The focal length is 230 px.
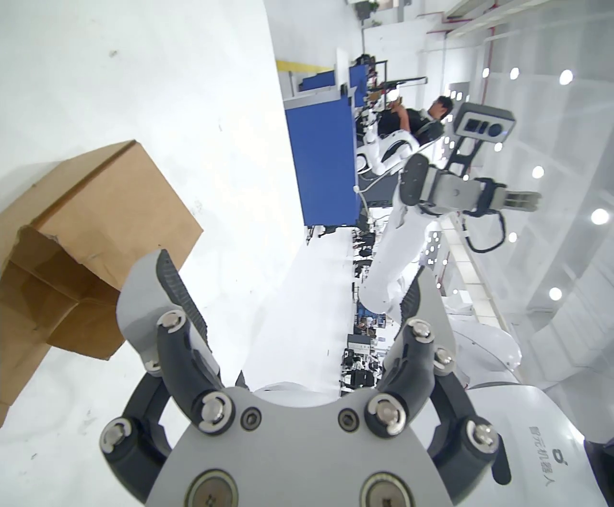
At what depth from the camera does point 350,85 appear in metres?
2.504

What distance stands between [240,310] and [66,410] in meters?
0.256

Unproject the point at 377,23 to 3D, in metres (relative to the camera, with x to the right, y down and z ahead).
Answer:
(1.853, -5.581, 5.034)

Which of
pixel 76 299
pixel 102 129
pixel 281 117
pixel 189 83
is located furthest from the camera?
pixel 281 117

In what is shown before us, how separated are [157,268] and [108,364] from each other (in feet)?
0.601

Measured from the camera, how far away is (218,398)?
6.1 cm

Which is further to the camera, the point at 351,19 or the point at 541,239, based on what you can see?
the point at 351,19

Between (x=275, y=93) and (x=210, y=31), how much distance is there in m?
0.221

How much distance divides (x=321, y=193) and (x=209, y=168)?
0.963 metres

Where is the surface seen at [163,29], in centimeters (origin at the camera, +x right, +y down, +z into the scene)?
(-15.2, -25.8, 23.4)

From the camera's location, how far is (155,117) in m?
0.237

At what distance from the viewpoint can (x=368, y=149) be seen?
2.098 meters

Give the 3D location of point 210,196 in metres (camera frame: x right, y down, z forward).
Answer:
(-0.126, -0.091, 0.327)

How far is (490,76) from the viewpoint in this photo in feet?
17.466

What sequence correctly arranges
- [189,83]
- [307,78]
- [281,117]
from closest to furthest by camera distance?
[189,83] < [281,117] < [307,78]

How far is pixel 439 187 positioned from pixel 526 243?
6379 millimetres

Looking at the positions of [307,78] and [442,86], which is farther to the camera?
[442,86]

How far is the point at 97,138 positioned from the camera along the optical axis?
18.4 cm

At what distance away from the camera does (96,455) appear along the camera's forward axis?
18.0cm

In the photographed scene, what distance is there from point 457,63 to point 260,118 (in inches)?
303.36

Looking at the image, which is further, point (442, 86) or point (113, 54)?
point (442, 86)

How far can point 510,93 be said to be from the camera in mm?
4809

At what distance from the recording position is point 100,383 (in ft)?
0.622
